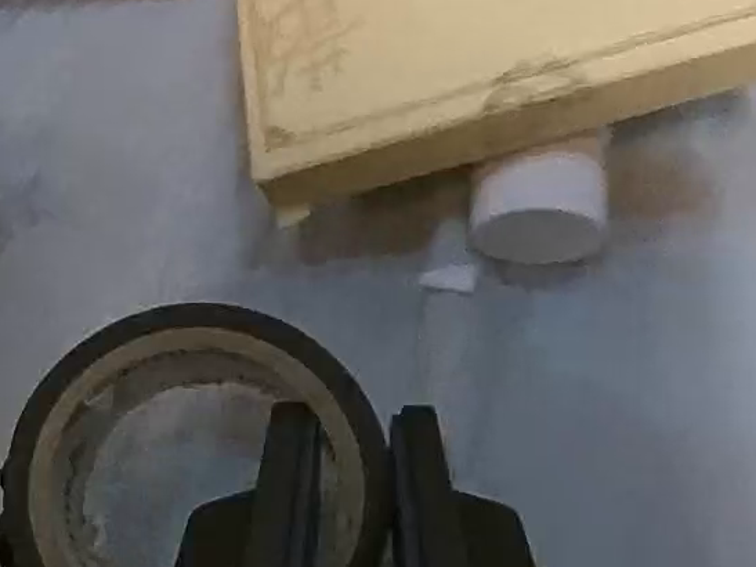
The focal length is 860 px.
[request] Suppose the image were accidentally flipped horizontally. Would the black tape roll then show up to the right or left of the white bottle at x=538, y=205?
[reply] right
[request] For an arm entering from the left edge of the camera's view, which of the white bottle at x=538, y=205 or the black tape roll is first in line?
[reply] the black tape roll
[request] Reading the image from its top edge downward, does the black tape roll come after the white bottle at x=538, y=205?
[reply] yes
